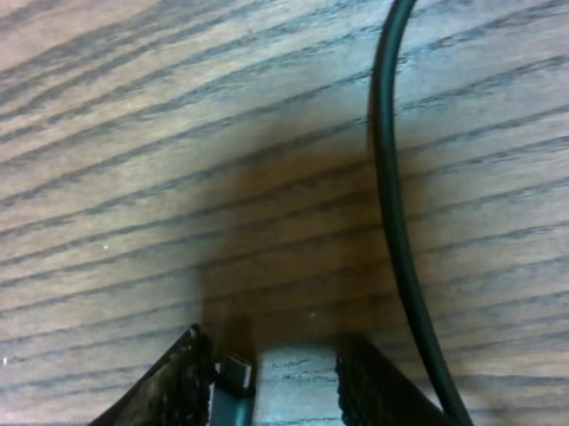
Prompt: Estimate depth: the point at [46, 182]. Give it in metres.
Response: The depth is 0.103 metres.

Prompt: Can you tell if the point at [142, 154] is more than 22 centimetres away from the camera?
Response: Nope.

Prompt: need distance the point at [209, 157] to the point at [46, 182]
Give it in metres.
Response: About 0.046 metres.

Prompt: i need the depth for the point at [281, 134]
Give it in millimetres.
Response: The point at [281, 134] sits about 93 millimetres away.

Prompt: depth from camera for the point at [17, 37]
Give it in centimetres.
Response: It's about 9.8 centimetres away.

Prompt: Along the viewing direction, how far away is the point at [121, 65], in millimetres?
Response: Depth: 96 millimetres.

